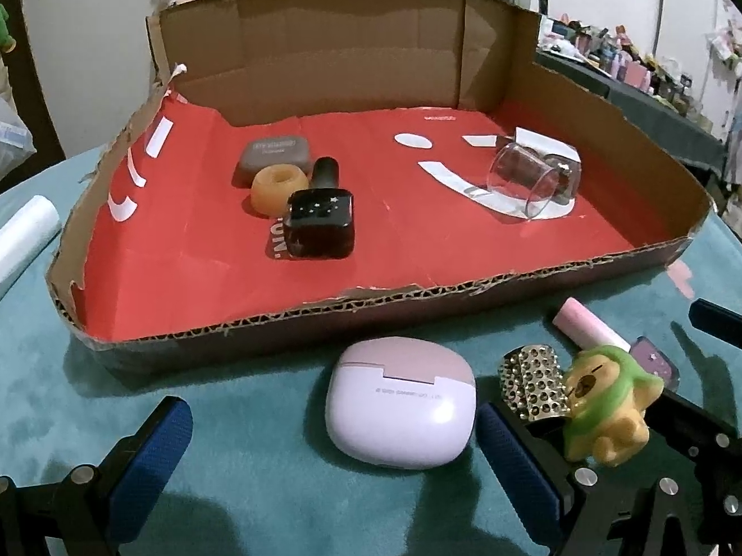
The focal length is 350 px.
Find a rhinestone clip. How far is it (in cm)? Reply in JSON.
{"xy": [531, 385], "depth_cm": 10.7}
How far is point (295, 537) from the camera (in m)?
0.095
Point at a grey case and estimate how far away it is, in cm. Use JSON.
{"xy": [273, 155], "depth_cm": 21.4}
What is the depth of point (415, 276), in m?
0.162
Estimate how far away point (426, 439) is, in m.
0.093
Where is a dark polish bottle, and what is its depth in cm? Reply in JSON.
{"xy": [321, 211], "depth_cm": 16.5}
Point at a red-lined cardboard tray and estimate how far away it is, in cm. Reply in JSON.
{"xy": [391, 304], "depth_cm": 10.6}
